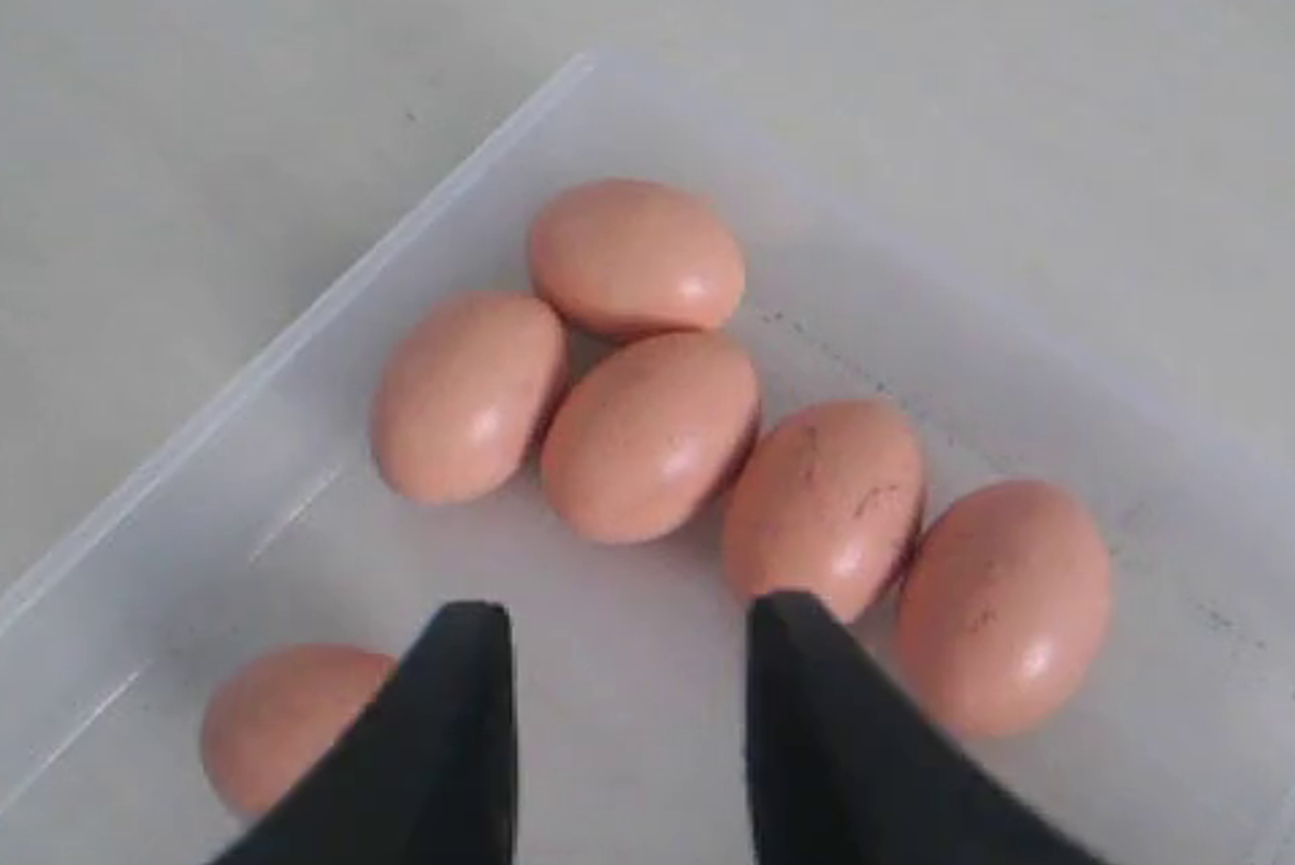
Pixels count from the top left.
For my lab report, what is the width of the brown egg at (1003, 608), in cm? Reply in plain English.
The real width of the brown egg at (1003, 608) is roughly 4.4 cm.
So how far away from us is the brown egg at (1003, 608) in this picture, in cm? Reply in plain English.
The camera is separated from the brown egg at (1003, 608) by 28.2 cm.
